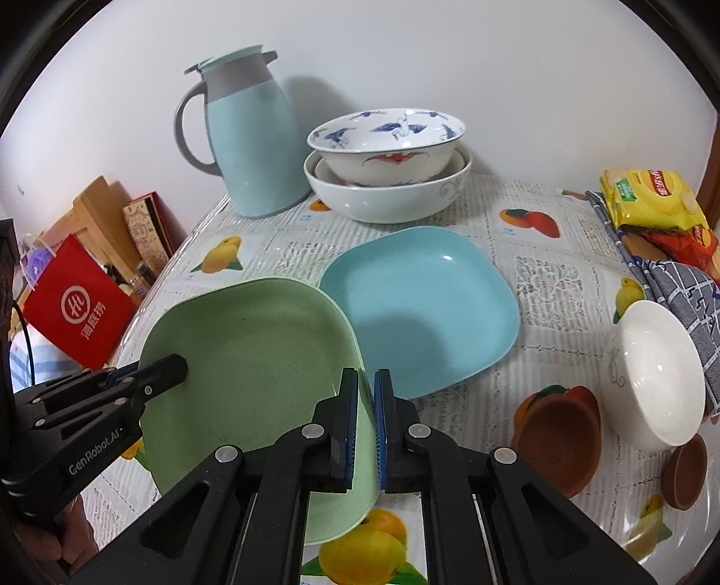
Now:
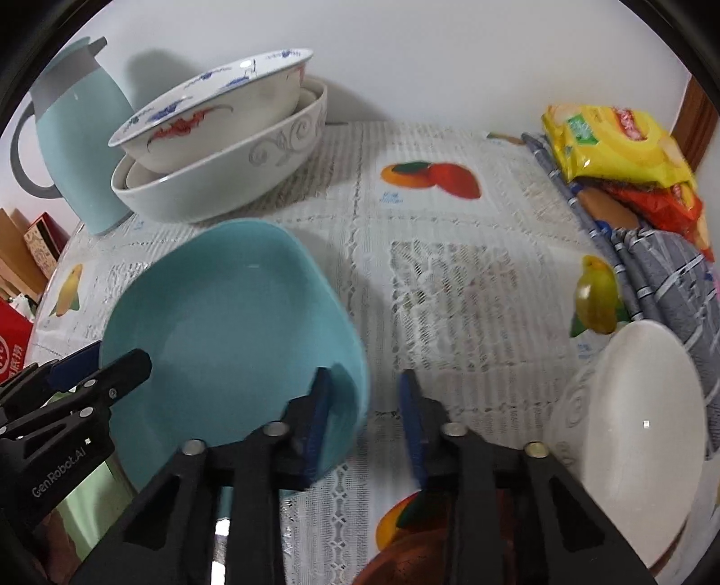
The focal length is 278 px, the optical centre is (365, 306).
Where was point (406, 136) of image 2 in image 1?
[509, 189]
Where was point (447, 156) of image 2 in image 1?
[537, 207]
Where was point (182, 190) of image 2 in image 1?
[391, 199]
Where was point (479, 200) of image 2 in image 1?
[559, 239]
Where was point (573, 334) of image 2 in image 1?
[615, 321]
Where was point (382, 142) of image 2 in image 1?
[495, 192]
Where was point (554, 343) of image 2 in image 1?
[603, 324]
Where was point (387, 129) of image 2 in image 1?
[495, 182]
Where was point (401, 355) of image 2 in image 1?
[523, 317]
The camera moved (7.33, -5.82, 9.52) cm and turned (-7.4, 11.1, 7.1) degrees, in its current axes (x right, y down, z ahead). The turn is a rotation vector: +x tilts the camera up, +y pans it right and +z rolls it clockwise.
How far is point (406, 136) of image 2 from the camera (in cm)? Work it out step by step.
In image 1: (509, 189)
Lens distortion: too large to triangulate
Depth ≈ 24.2 cm
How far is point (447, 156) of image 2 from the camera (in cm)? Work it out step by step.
In image 1: (537, 207)
Lens distortion: too large to triangulate
Depth ≈ 22.2 cm
